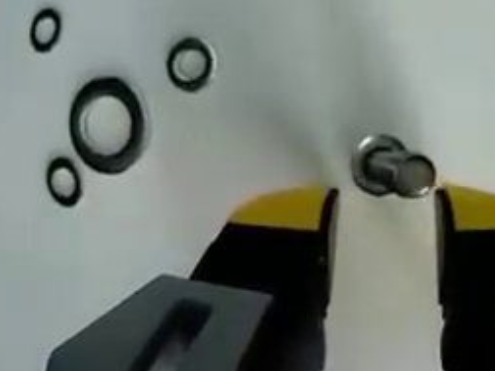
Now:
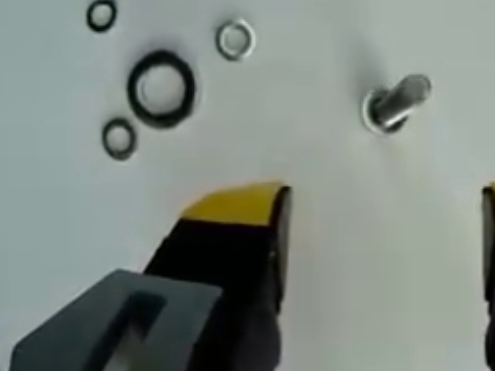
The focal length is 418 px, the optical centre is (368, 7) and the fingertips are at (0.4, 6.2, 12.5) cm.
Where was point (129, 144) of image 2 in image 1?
[75, 189]
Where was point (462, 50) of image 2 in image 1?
[469, 56]
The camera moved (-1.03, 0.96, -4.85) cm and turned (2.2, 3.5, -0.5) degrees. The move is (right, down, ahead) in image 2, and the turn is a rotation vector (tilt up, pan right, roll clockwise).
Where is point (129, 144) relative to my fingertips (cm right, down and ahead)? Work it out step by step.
Match in image 1: (75, 189)
Lens distortion: too large to triangulate
Depth ≈ 15.3 cm
Right of the camera ≈ -10.4 cm
Down from the camera ≈ 6.0 cm
From the fingertips = (right, down, depth) − fingertips = (-10.4, 6.0, 15.3) − (0.4, 6.2, 12.5) = (-10.8, -0.2, 2.8) cm
Would the fingertips close on that exact spot? no
